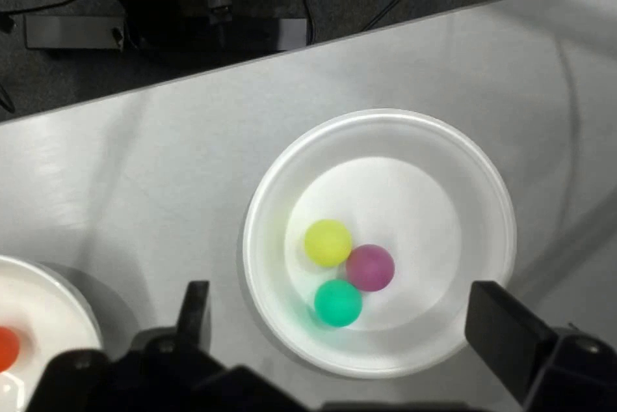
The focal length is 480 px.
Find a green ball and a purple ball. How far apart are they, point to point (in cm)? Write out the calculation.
Green ball: at (339, 303), depth ≈ 38.4 cm
Purple ball: at (370, 267), depth ≈ 38.4 cm
Difference in the image plane ≈ 3.9 cm
Depth difference = 38.4 − 38.4 = 0.0 cm
Straight-line distance = √(difference in the image plane² + depth difference²) = √(3.9² + 0.0²) = 3.9 cm
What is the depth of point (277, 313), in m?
0.402
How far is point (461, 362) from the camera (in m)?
0.435
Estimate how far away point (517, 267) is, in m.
0.423
